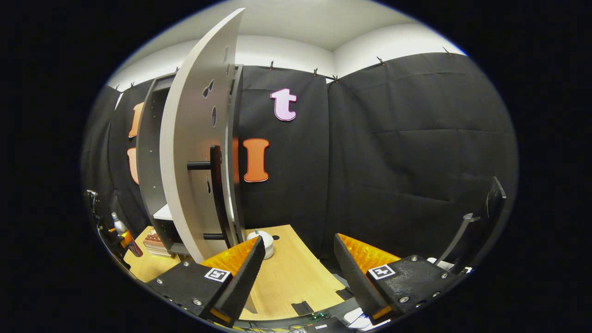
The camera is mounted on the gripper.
Guess how far the wooden table at <291, 278> is from the lens. (in metres) No need to be exact.
0.18 metres
Can you tell me which is farther away, pixel <306, 237> or pixel <406, 192>?
pixel <306, 237>
Is pixel <314, 212> less than 0.6 metres out from the lens? (yes/no)
yes
